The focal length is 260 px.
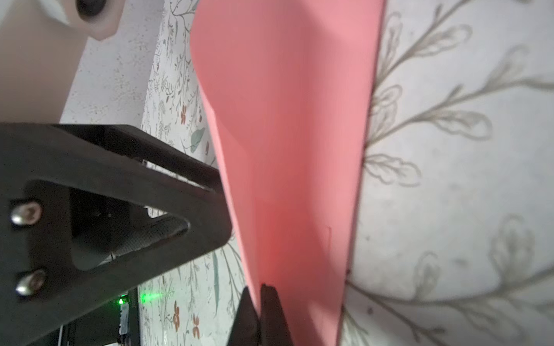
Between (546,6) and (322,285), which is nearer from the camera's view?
(546,6)

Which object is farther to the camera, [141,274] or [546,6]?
[141,274]

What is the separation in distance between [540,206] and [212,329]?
161 mm

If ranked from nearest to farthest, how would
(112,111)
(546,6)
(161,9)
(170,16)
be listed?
(546,6) → (170,16) → (161,9) → (112,111)

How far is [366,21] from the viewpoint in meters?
0.08

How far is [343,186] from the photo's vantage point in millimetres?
84

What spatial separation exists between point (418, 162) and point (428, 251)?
20 millimetres

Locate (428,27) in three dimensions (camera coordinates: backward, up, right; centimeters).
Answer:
(-6.6, 3.5, 3.8)

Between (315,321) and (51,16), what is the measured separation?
145 mm

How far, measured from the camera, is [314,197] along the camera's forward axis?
91 millimetres

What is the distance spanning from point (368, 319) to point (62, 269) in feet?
0.33

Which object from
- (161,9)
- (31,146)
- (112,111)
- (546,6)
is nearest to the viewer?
(546,6)

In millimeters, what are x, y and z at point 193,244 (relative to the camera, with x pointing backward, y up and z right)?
(-92, -23, -30)

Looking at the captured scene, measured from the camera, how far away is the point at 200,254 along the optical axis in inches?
3.69

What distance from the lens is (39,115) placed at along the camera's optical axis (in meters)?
0.10

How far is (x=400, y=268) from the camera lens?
7.0 centimetres

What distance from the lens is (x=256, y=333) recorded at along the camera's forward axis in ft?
0.24

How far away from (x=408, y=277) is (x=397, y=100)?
4.3 cm

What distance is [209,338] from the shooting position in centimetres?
16.1

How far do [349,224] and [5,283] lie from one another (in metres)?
0.10

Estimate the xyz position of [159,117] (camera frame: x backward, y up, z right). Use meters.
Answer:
(-0.328, 0.069, -0.156)

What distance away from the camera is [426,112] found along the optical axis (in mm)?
66

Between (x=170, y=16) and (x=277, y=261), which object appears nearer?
(x=277, y=261)
